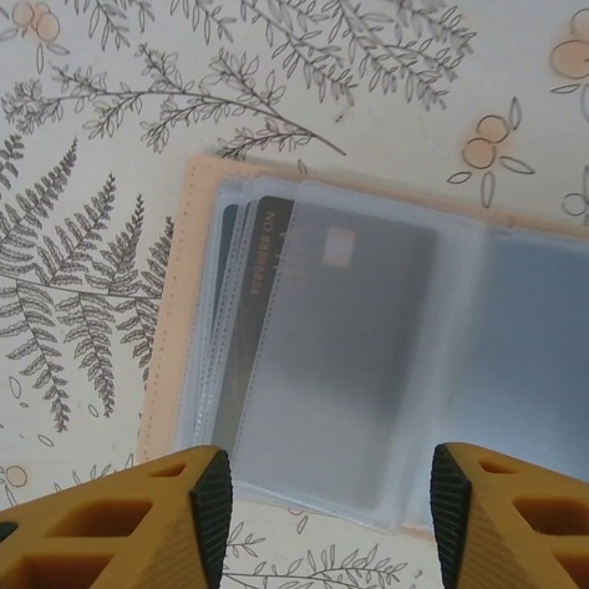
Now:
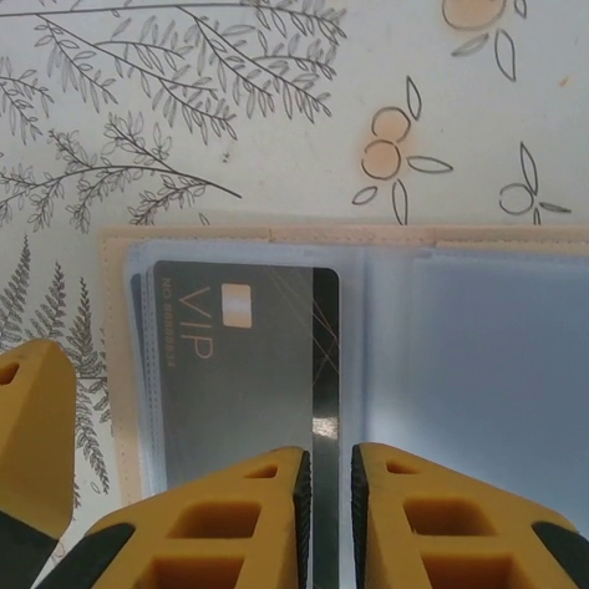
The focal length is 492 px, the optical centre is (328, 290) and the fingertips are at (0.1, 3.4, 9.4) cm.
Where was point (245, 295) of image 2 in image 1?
[349, 240]
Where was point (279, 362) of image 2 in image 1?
[367, 304]
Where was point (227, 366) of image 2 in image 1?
[315, 301]
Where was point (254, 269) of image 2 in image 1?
[363, 219]
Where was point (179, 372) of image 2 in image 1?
[262, 300]
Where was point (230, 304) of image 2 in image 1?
[333, 245]
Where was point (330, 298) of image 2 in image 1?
[427, 255]
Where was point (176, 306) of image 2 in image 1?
[274, 240]
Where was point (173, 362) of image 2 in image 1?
[258, 290]
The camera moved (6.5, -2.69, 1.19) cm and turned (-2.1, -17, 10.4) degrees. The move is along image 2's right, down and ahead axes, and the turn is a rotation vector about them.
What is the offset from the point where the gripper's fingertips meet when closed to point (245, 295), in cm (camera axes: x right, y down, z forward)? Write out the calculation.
Same point in image 1: (349, 240)
Lens distortion: small
Without the rotation = (349, 240) rotated by (2.1, 17, -10.4) degrees = (489, 201)
Parallax in x = 489 - 245 = 244 px
Pixels from centre = 489 - 328 = 161 px
Depth = (focal length * move right - pixels from centre * move ahead) / parallax = (492 * 6.5 - 161 * 1.19) / 244 = (3198 - 191.59) / 244 = 3006.41 / 244 = 12.3 cm
Right of the camera = (x - centre x) * depth / focal length = (245 - 328) * 12.3 / 492 = -2.1 cm
Down from the camera = (y - centre y) * depth / focal length = (295 - 290) * 12.3 / 492 = 0.1 cm
From the fingertips = (right, down, depth) - fingertips = (-2.1, 0.1, 12.3) - (0.1, 3.4, 9.4) = (-2.2, -3.3, 2.9) cm
Is that point where the fingertips would close? no
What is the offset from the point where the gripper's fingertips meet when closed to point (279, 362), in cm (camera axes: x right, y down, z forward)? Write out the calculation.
Same point in image 1: (367, 304)
Lens distortion: small
Without the rotation = (367, 304) rotated by (2.1, 17, -10.4) degrees = (522, 265)
Parallax in x = 522 - 279 = 243 px
Pixels from centre = 522 - 328 = 194 px
Depth = (focal length * move right - pixels from centre * move ahead) / parallax = (492 * 6.5 - 194 * 1.19) / 243 = (3198 - 230.86) / 243 = 2967.14 / 243 = 12.2 cm
Right of the camera = (x - centre x) * depth / focal length = (279 - 328) * 12.2 / 492 = -1.2 cm
Down from the camera = (y - centre y) * depth / focal length = (362 - 290) * 12.2 / 492 = 1.8 cm
From the fingertips = (right, down, depth) - fingertips = (-1.2, 1.8, 12.2) - (0.1, 3.4, 9.4) = (-1.3, -1.6, 2.8) cm
Is that point where the fingertips would close? no
